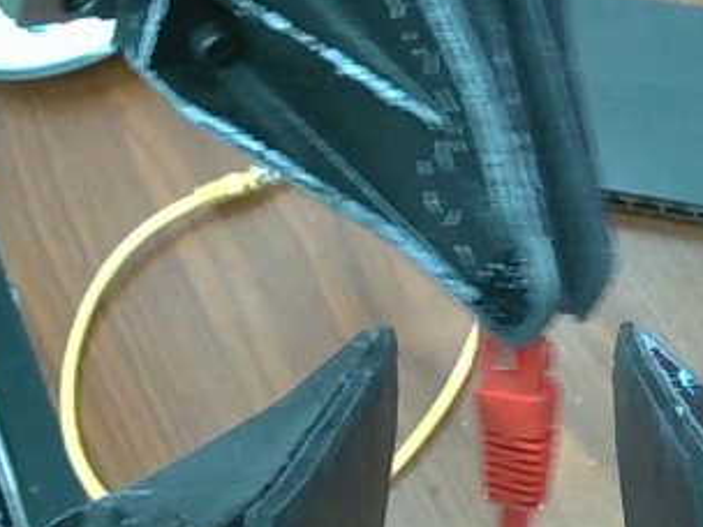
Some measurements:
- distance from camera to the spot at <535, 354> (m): 0.154
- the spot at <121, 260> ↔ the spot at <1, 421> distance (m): 0.092
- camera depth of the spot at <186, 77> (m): 0.157
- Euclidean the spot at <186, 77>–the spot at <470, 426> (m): 0.267
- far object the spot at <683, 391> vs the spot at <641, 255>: spot at <641, 255>
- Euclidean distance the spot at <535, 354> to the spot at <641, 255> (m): 0.260
